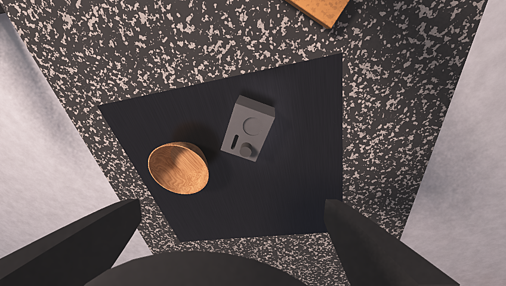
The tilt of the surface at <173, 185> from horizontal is 70°.
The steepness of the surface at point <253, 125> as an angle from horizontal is 0°.
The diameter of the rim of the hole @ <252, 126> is 3.2 cm.
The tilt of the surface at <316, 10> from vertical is 90°.
